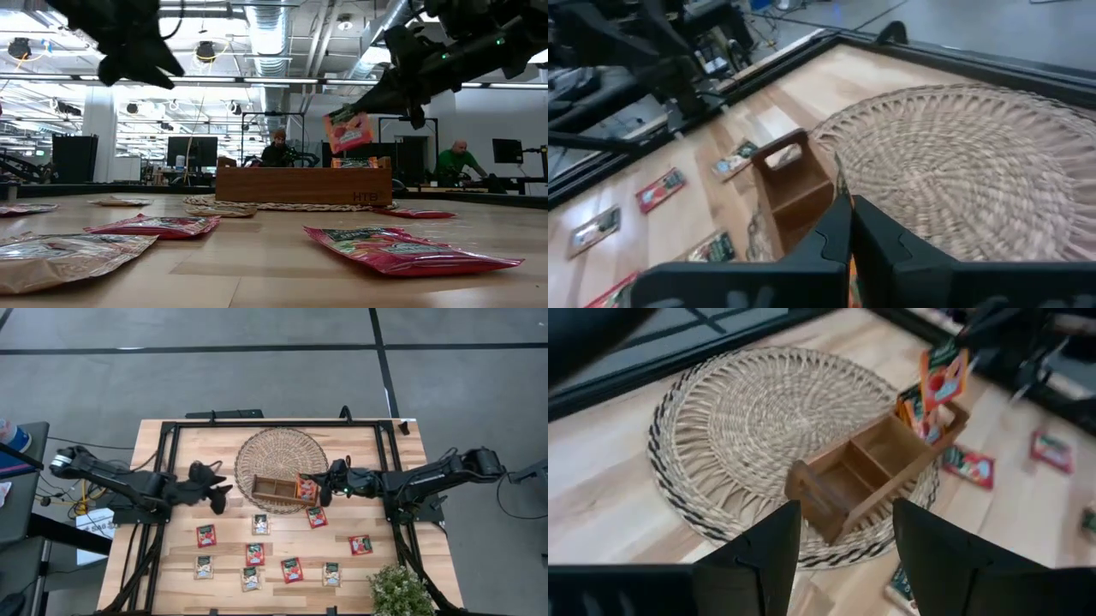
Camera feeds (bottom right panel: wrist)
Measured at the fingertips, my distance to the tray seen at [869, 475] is 8.1 in.
